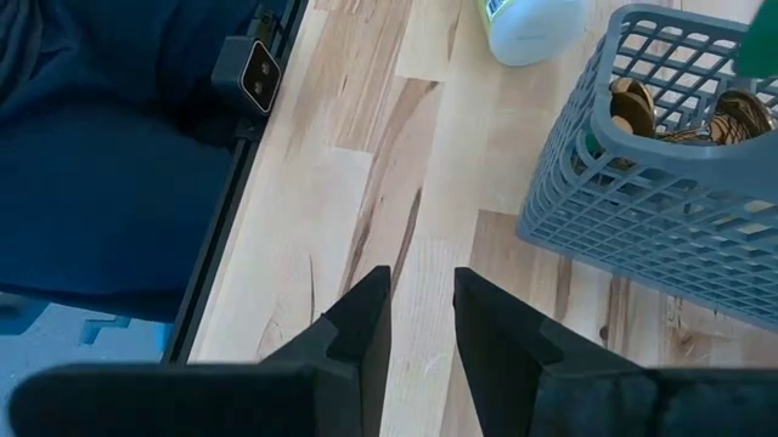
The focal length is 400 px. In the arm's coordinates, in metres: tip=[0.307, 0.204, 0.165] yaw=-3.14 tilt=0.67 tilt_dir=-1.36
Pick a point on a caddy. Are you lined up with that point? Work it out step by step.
Caddy: pixel (658, 208)
Spot straight below the gripper: (444, 316)
Gap right in the image ~ 0.088 m
Gap up in the image ~ 0.035 m
Image right, in the arm's axes = (cos(yaw), sin(yaw)) = (cos(-3.14), sin(-3.14)) = (-1.000, -0.002)
Image up, in the arm's axes = (-sin(yaw), cos(yaw)) = (0.002, -1.000)
Move = gap right * image right + gap up * image up = 0.088 * (-1.000, -0.002) + 0.035 * (0.002, -1.000) = (-0.088, -0.035) m
New position = tip + move = (0.307, 0.204) + (-0.088, -0.035) = (0.219, 0.169) m
Length of the move = sqrt((-0.088)**2 + (-0.035)**2) = 0.095 m
Lined up (within 0.02 m)? 0.095 >= 0.02, so no
